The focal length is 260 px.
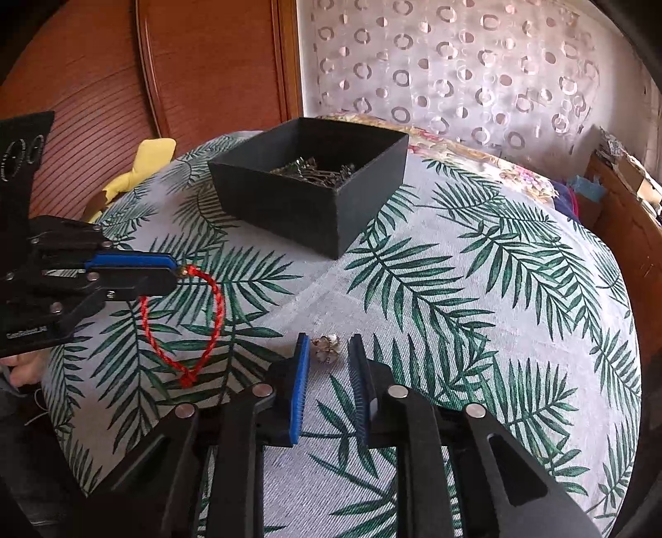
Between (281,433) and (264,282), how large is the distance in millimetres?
114

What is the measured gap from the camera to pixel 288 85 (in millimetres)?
1064

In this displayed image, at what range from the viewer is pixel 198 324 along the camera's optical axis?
5.74 inches

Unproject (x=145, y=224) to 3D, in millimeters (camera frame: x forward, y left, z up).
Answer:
(229, 210, 63)

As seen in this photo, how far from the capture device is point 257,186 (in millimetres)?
165

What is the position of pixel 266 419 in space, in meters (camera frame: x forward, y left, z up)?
(0.066, 0.019, -0.042)

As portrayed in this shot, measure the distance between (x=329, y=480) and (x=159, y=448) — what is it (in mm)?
77

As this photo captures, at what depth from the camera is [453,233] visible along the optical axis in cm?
19.0

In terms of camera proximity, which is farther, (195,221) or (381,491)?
(195,221)

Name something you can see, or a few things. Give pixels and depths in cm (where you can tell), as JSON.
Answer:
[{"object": "black jewelry box", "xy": [331, 215], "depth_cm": 14.6}, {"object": "red cord bracelet", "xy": [195, 327]}, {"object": "small silvery flower charm", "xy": [328, 349], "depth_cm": 12.5}]

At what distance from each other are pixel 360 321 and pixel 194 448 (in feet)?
0.359

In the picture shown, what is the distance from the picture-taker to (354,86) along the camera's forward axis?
164.1 cm

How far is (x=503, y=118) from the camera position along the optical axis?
1247 millimetres

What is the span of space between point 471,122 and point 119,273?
6.925 ft

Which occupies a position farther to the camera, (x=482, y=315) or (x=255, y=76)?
(x=255, y=76)

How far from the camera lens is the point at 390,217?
0.672 feet

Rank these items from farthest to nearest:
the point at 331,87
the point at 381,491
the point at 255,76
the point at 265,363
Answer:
the point at 331,87
the point at 255,76
the point at 265,363
the point at 381,491

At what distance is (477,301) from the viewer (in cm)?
14.7
